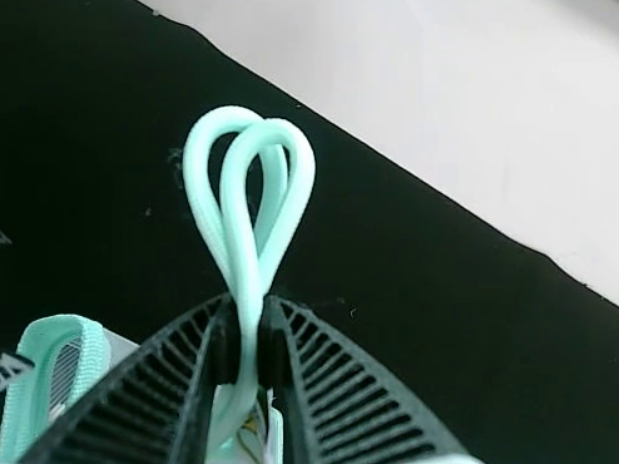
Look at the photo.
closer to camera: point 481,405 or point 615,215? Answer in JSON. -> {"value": "point 481,405"}
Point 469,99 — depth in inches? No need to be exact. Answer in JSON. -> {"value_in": 21}
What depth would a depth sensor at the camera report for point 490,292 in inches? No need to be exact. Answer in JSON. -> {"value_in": 21}
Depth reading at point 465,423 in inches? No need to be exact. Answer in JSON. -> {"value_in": 18}
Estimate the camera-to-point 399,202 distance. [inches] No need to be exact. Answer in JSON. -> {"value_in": 22}
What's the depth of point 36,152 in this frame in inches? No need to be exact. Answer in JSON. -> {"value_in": 19}
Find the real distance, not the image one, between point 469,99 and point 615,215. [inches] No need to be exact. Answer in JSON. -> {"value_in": 7}
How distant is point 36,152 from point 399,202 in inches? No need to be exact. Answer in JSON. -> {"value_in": 13}
